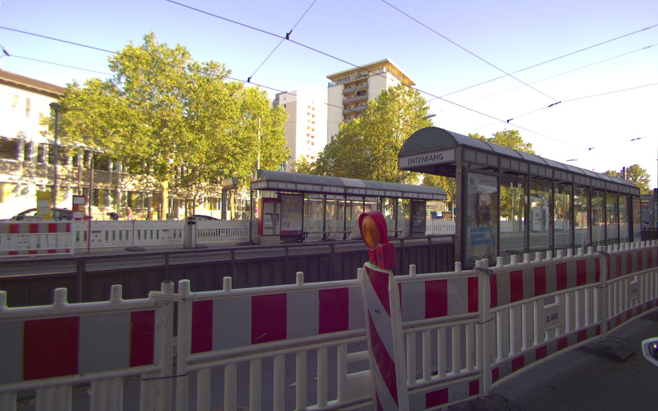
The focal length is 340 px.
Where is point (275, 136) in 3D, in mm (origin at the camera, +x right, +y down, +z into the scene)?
(-6764, -8293, 40883)

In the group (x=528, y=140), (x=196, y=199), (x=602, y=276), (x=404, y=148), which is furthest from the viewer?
(x=528, y=140)

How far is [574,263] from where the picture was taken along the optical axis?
3434 mm

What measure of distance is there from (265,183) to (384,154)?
102 feet

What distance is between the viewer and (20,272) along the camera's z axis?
7855 millimetres

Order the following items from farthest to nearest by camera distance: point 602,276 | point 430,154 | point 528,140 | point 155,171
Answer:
point 528,140, point 155,171, point 430,154, point 602,276

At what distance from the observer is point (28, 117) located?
100.0 feet

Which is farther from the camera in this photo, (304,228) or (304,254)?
(304,228)

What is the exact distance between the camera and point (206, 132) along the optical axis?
36007 millimetres

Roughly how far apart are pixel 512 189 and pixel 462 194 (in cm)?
212

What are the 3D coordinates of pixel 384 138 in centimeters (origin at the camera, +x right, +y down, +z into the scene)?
(659, -834, 4241)

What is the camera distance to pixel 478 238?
22.3 ft

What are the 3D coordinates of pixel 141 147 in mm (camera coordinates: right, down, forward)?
(-15743, -4789, 27882)

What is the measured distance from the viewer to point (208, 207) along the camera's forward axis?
159 feet

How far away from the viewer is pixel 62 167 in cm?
3278

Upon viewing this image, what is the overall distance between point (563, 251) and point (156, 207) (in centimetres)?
4273

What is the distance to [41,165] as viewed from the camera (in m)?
31.3

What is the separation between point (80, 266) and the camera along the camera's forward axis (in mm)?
8928

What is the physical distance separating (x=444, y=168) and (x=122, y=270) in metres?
8.42

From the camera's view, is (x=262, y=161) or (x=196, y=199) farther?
(x=196, y=199)

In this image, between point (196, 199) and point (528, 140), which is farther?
point (528, 140)

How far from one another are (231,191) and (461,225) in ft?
161

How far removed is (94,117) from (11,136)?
31.3 feet
